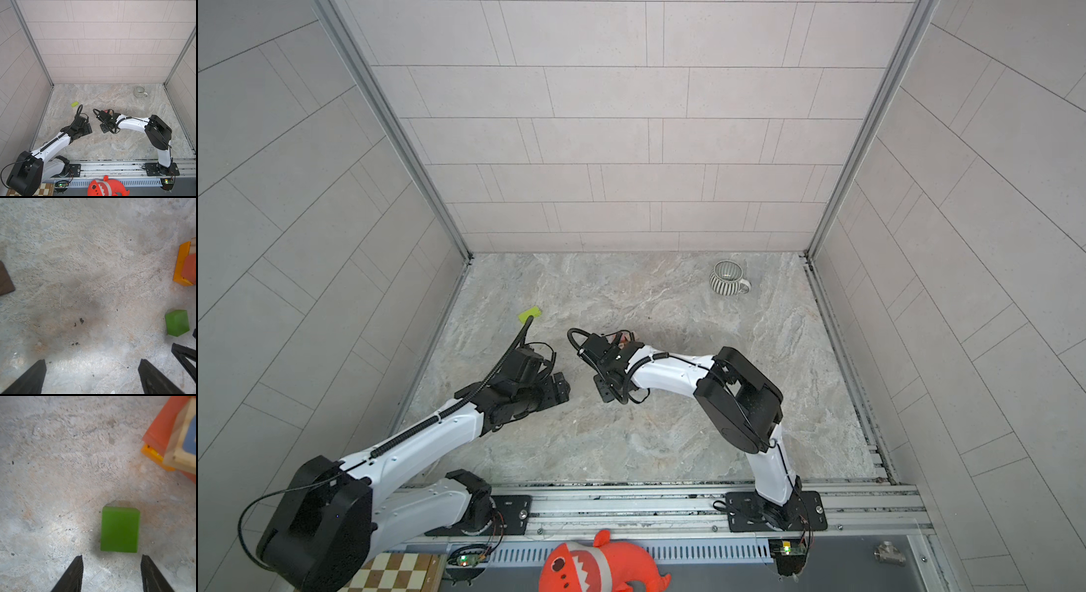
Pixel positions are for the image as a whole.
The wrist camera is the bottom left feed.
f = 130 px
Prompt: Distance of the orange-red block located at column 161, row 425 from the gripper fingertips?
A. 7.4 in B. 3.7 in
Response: B

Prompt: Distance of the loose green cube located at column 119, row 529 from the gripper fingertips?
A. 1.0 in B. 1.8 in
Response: A

